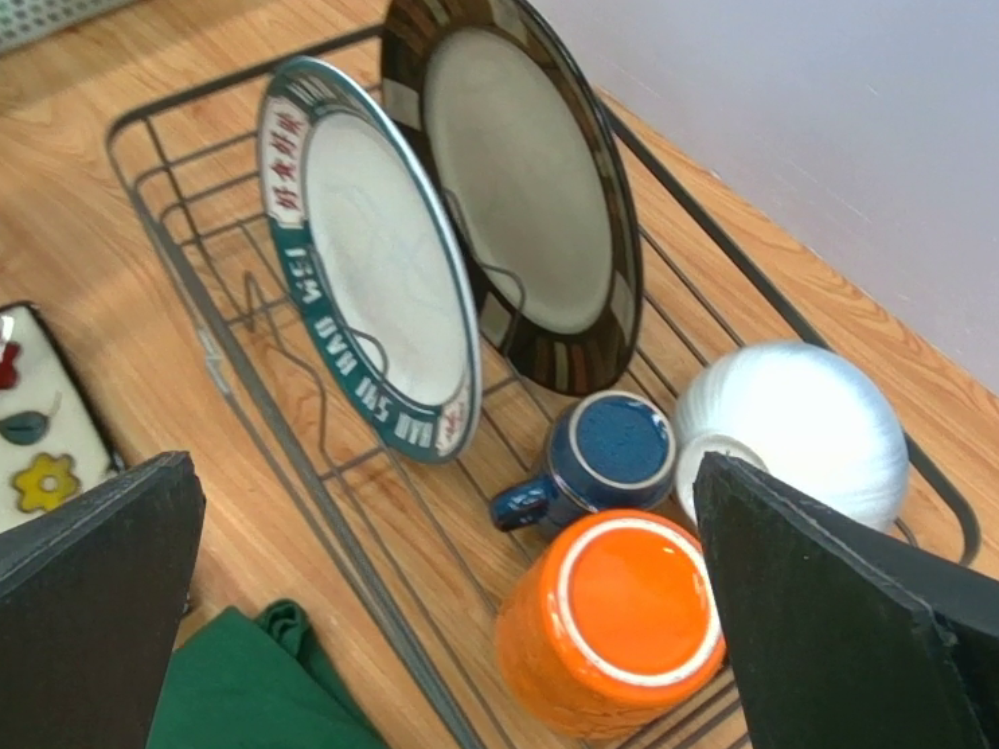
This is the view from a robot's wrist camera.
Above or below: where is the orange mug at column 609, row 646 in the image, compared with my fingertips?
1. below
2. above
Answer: 1
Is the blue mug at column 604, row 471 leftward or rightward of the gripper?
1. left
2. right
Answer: 2
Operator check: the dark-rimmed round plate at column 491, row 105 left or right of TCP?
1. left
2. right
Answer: 2
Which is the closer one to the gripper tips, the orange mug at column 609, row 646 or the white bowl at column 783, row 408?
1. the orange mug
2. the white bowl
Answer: 1
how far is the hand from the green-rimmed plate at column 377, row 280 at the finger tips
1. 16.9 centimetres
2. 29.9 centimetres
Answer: 2
